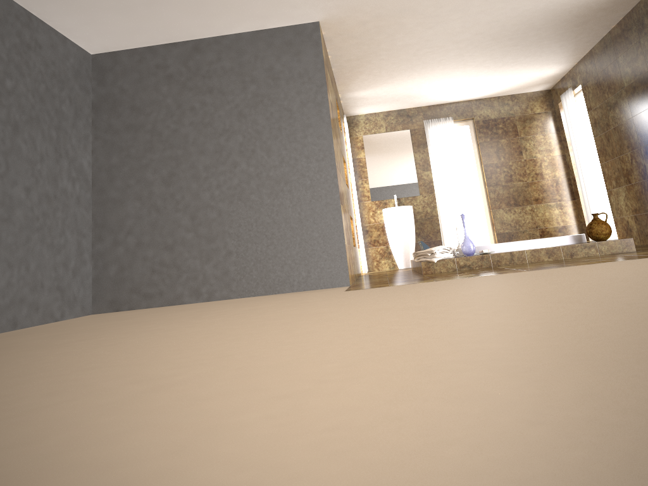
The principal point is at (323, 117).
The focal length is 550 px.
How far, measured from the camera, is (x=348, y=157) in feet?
28.4

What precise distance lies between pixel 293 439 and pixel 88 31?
4.94 metres

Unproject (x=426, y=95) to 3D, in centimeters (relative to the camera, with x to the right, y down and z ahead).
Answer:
(156, -34, 834)

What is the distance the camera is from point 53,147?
464 centimetres

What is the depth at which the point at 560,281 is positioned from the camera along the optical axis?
278 cm

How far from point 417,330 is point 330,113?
144 inches

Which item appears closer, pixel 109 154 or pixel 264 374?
pixel 264 374

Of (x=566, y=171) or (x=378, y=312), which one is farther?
(x=566, y=171)

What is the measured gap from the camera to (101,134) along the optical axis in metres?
5.31

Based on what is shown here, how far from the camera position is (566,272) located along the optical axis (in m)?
3.38

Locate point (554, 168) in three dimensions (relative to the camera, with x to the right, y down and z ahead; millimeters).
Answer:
(3588, 790, 8507)

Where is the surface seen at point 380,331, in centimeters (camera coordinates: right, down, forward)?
(18, 66, 169)

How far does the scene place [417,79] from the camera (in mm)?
7528

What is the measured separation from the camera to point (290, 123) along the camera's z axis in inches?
202

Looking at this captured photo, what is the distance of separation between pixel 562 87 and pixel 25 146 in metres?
7.20

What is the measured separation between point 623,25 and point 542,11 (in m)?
1.19

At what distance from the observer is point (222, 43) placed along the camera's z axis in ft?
17.8

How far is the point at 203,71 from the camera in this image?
5.36m

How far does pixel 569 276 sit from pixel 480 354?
2133 millimetres

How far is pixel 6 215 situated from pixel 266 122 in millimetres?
2227

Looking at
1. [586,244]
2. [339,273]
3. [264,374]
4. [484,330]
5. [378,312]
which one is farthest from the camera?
[586,244]

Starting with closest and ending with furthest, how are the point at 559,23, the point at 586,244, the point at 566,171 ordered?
the point at 586,244
the point at 559,23
the point at 566,171

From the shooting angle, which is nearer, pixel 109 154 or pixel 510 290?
pixel 510 290
